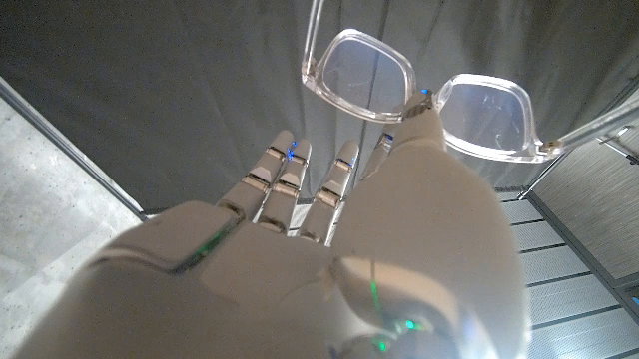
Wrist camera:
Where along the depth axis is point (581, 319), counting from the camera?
Relative to the camera, point (581, 319) sits at a depth of 119.3 centimeters.
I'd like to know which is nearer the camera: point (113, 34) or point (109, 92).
Of point (113, 34) and point (109, 92), nearest the camera position is point (113, 34).
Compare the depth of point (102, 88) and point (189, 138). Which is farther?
Out of point (102, 88) and point (189, 138), the one further from the camera is point (189, 138).
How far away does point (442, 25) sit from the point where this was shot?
From the viewpoint of this photo, point (442, 25) is 45.9 centimeters away.
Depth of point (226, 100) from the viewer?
The distance between the lens and point (226, 100) is 51.5 centimeters.
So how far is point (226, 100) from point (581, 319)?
The 3D distance between point (226, 100) and point (581, 319) comes to 194.1 centimeters.
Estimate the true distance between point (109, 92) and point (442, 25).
The straight-line distance between point (109, 92) and point (442, 25) is 71.1 centimeters.
